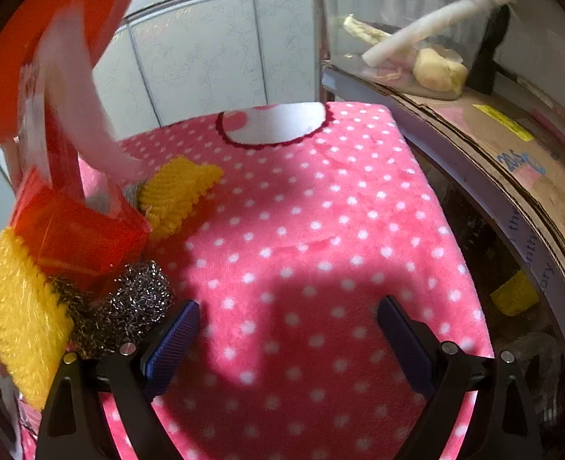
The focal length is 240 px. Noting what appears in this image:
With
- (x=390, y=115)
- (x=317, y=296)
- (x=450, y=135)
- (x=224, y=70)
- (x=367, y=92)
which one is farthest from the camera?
(x=224, y=70)

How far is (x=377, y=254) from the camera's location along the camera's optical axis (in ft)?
0.420

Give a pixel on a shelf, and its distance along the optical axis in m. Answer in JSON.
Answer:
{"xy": [480, 134], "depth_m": 0.148}

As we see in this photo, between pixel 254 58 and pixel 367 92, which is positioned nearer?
pixel 367 92

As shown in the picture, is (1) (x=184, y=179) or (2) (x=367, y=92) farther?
(2) (x=367, y=92)

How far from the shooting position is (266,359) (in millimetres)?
101

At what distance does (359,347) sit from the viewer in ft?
0.324

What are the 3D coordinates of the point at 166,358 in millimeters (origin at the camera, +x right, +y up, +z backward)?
(-46, -50, -75)

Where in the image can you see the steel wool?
(135,299)

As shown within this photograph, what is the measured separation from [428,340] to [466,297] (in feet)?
0.170

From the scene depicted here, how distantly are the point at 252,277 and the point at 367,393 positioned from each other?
86mm

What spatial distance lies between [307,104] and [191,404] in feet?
0.874

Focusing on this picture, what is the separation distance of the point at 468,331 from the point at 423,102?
0.213 meters

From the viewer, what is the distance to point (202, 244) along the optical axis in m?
0.144

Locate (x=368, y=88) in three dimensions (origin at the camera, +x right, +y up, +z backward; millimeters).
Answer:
(104, 174, -238)

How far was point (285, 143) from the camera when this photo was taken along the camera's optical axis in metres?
0.197

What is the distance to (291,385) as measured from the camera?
3.61 inches

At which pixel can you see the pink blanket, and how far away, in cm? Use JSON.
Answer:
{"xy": [326, 230], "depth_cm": 14.2}

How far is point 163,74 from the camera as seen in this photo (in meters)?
0.561

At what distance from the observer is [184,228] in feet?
0.506
